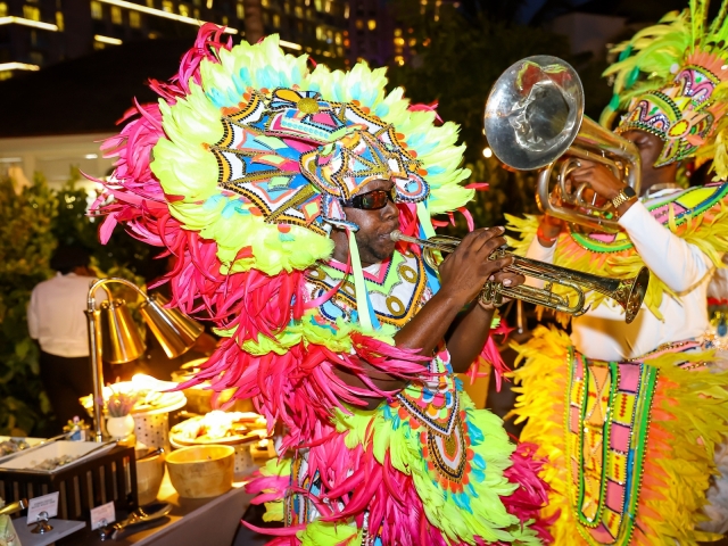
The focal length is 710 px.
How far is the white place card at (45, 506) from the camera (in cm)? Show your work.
Opposite edges: (58, 491), (27, 524)
Real size ≈ 15.9 cm
Size in pixels = √((58 - 27)² + (524 - 491)²) = 45 px
Depth = focal length × real size / size in pixels = 710 × 15.9 / 45 = 250.9 cm
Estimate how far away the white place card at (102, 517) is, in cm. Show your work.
Opposite edges: (90, 519), (115, 511)
Real size ≈ 9.8 cm
Size in pixels = √((115 - 90)² + (519 - 511)²) = 26 px
Depth = focal length × real size / size in pixels = 710 × 9.8 / 26 = 267.6 cm
